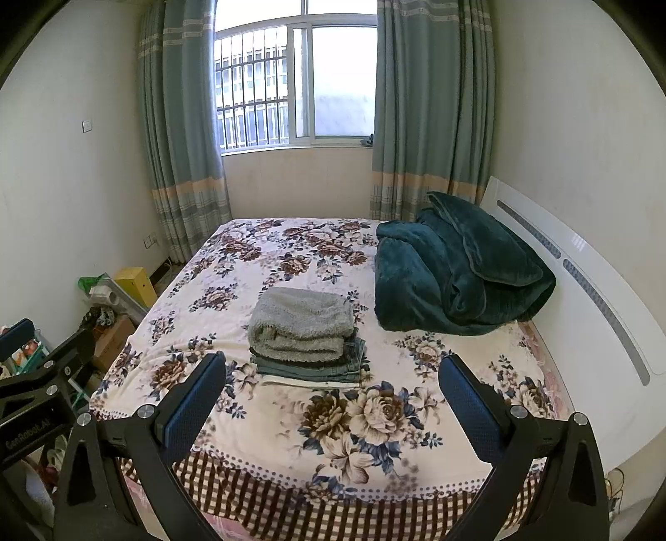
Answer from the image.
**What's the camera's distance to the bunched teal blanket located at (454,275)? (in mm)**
I'd say 888 mm.

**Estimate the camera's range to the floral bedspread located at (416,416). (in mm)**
624 mm or so.

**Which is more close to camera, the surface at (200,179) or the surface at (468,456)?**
The surface at (468,456), it seems.

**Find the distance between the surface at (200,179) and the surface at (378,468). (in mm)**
Approximately 2197 mm.

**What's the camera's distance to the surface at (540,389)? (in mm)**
That's 636 mm.

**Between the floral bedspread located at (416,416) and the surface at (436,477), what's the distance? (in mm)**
Looks like 195 mm.

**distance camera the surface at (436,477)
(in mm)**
Roughly 467 mm.

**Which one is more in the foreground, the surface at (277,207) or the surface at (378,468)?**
The surface at (378,468) is closer to the camera.

